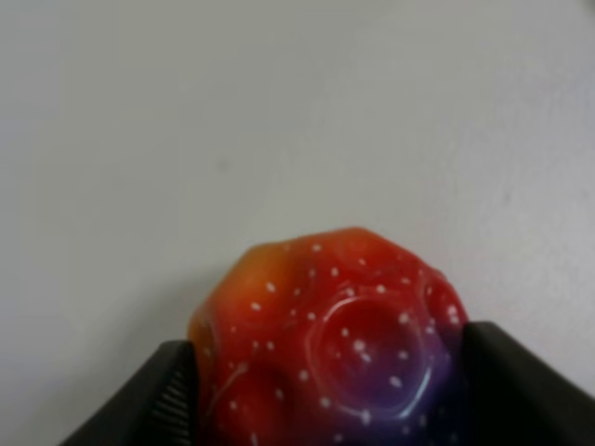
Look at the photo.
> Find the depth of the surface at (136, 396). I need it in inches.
about 3.6 inches
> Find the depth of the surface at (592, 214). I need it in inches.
about 6.2 inches
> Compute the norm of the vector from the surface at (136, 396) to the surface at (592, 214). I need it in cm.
about 13.0 centimetres
